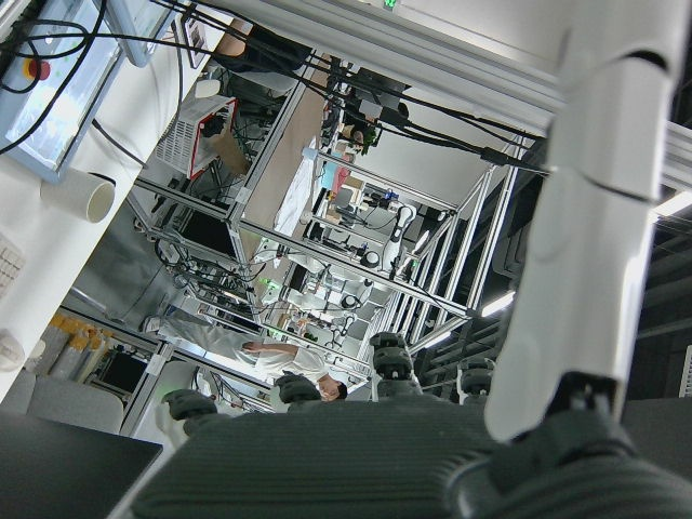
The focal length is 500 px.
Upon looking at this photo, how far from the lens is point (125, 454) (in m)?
0.693

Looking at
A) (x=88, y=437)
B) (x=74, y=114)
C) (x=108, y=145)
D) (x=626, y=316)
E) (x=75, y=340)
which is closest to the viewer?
(x=626, y=316)

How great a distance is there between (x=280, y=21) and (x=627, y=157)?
0.530 m

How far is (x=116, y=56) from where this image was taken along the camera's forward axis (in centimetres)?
90.7

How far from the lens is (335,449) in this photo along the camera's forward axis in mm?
97

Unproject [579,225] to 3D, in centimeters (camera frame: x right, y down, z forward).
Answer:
(4.1, -0.7, 8.8)

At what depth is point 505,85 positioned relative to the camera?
539 mm

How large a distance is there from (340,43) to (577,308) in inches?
20.50

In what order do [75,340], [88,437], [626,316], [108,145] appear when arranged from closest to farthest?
[626,316] → [88,437] → [108,145] → [75,340]

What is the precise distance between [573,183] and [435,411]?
0.180 feet

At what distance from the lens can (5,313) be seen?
93.3cm

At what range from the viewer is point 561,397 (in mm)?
84

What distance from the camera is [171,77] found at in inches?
47.08

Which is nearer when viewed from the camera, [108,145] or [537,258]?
[537,258]

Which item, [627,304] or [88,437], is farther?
[88,437]

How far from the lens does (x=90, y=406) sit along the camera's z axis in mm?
1374

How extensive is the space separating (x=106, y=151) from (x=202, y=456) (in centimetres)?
110.3

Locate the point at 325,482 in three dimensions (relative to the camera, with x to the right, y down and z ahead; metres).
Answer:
(-0.004, 0.039, 0.089)

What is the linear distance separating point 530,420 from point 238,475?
5.3 cm

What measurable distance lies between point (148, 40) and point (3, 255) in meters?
0.492

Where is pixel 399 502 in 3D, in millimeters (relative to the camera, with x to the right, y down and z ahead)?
(9, 42, 89)

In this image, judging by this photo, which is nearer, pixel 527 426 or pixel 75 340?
pixel 527 426

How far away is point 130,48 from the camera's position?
837 millimetres
